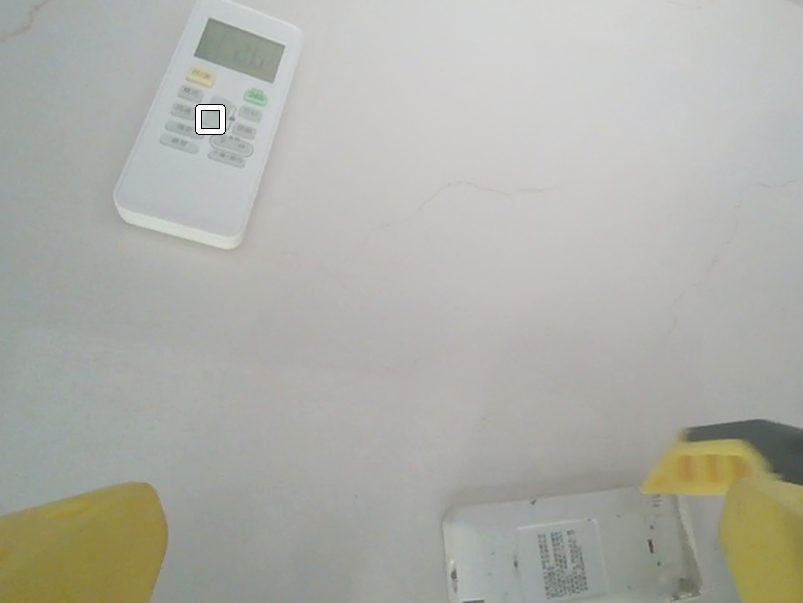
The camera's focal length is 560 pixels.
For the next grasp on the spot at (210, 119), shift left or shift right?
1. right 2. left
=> 2
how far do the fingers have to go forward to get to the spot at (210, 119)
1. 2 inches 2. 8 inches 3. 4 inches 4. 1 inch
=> 2
